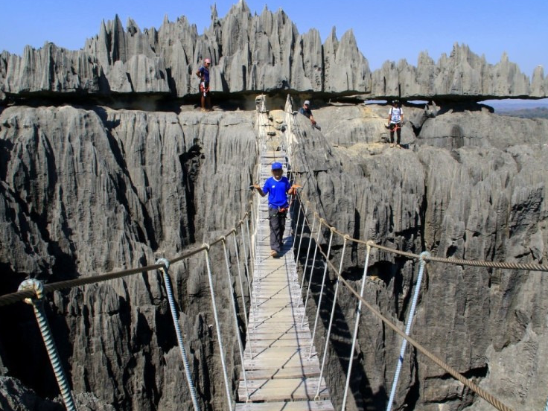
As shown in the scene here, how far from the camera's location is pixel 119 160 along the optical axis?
1181 centimetres

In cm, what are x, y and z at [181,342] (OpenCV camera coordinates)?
(-53, 78, 277)

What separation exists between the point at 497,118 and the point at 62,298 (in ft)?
45.0

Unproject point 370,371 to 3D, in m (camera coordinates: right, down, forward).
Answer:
(2.19, 3.76, 11.03)

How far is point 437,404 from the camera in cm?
1174

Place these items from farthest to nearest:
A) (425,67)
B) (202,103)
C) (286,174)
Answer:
(425,67), (202,103), (286,174)

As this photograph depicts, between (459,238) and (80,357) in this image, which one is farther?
(459,238)

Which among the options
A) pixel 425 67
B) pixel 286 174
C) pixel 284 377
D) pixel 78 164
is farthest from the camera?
pixel 425 67

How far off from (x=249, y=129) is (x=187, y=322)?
4.99 meters

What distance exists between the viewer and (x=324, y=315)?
34.0 feet

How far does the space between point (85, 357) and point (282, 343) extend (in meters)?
6.64

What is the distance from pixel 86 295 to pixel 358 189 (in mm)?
6348

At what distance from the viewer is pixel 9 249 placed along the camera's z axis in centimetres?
979

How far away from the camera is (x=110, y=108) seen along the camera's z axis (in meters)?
13.2

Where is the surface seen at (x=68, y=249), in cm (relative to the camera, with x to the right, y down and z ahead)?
(-452, 97, 1068)

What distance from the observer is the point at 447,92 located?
15.8m

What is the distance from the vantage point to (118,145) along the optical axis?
39.1ft

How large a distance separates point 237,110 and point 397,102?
4438 millimetres

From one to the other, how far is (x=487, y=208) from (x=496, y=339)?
3192mm

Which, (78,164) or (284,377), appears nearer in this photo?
(284,377)

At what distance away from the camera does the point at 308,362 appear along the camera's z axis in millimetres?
4271

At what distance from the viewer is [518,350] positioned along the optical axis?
11117 millimetres
